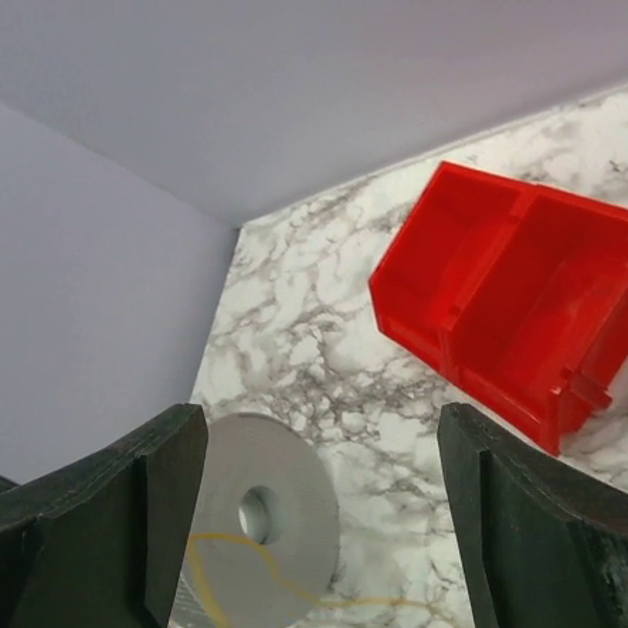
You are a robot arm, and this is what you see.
If the gripper moved sideways into the grey spool, which side of the gripper, right or left, would lead into the contact, as the camera sees it?

Left.

If the grey spool is the target, is a leftward correction in the camera view the wrong move?

No.

